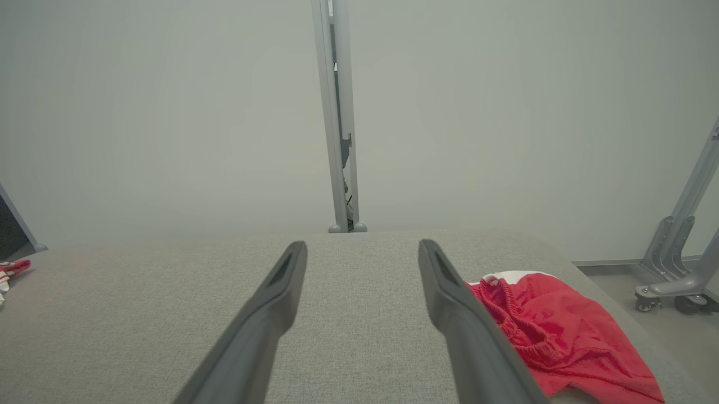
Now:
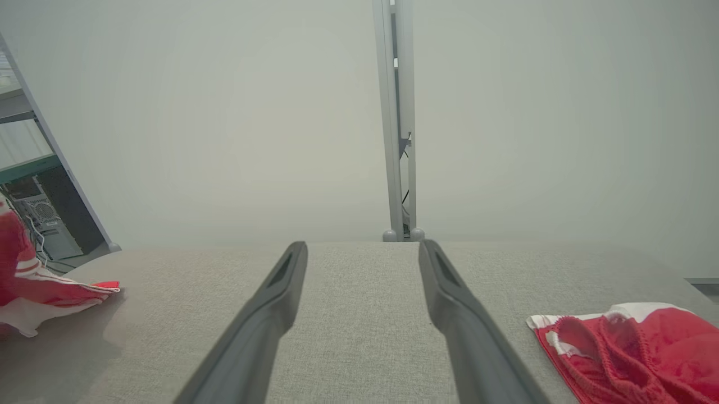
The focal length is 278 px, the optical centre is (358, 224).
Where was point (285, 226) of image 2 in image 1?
[231, 222]
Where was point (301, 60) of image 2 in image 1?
[245, 60]
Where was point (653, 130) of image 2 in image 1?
[551, 137]
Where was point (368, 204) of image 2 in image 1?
[314, 200]
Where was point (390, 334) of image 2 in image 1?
[322, 305]
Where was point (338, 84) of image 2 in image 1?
[282, 85]
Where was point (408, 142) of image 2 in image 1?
[349, 143]
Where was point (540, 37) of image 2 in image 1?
[459, 55]
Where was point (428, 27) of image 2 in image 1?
[364, 39]
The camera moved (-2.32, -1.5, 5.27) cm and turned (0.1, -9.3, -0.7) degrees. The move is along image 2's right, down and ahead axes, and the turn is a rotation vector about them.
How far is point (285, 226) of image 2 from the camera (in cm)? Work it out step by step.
Same point in image 1: (231, 222)
Lens distortion: small
With the camera's turn undone = (231, 222) rotated by (-0.1, 9.3, 0.7) degrees = (282, 221)
Parallax in y = 221 - 226 = -5 px, too small to triangulate
Depth ≈ 81.5 cm
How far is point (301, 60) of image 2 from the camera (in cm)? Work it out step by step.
Same point in image 1: (245, 60)
Lens distortion: small
With the camera's turn undone = (245, 60) rotated by (-0.1, 9.3, 0.7) degrees = (297, 68)
Parallax in y = 68 - 60 = 8 px, too small to triangulate
Depth ≈ 60.8 cm
